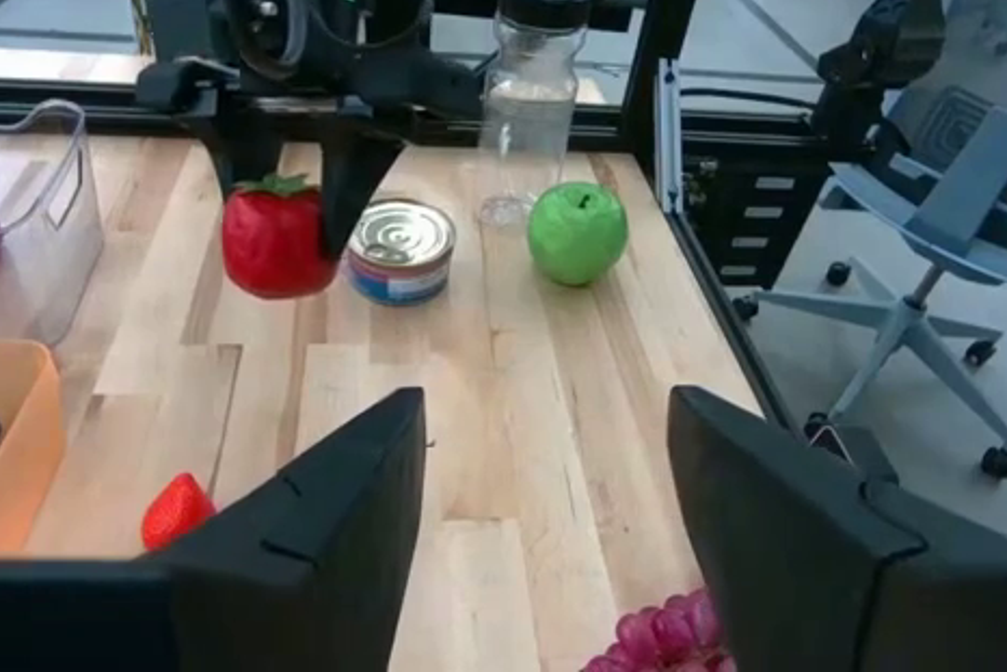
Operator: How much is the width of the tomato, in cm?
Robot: 4.9 centimeters.
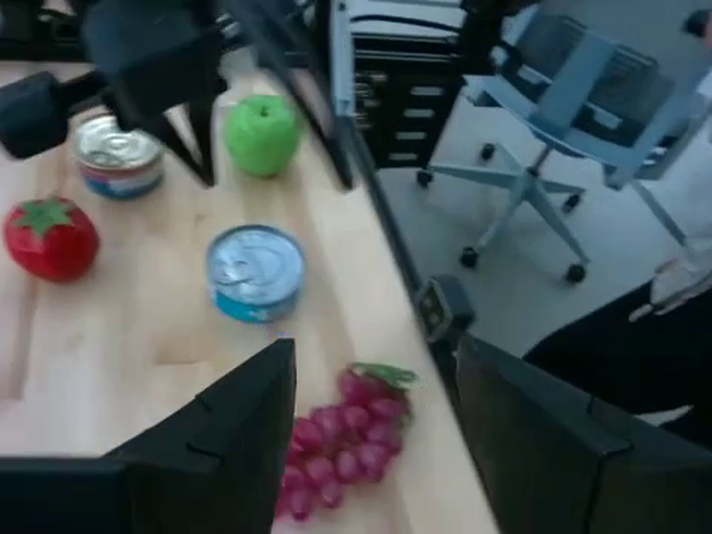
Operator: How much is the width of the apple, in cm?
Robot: 7.6 centimeters.
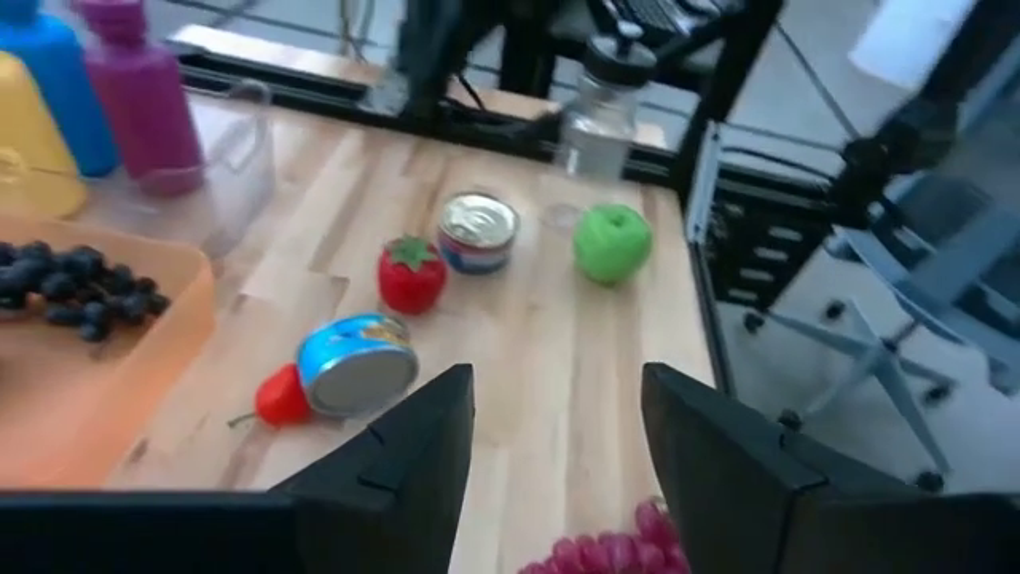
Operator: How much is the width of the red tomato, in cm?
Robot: 6.1 centimeters.
